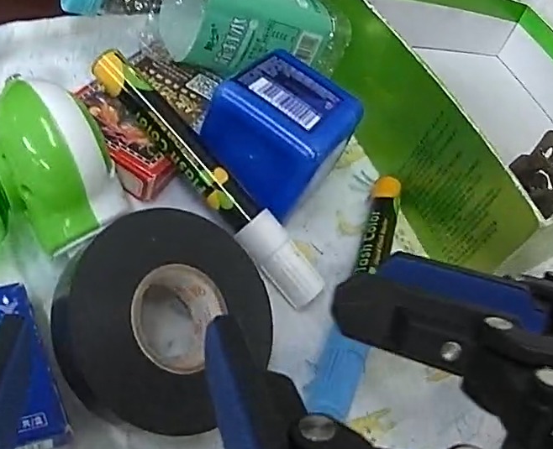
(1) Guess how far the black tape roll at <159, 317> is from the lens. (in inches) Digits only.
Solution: 6.7
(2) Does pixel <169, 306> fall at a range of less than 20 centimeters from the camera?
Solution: yes
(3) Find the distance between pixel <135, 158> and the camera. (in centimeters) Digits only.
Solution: 20.3
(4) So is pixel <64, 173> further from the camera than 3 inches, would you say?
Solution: yes
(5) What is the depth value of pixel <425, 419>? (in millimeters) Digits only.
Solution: 203
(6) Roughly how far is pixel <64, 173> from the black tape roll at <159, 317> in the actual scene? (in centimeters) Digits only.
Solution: 5.8
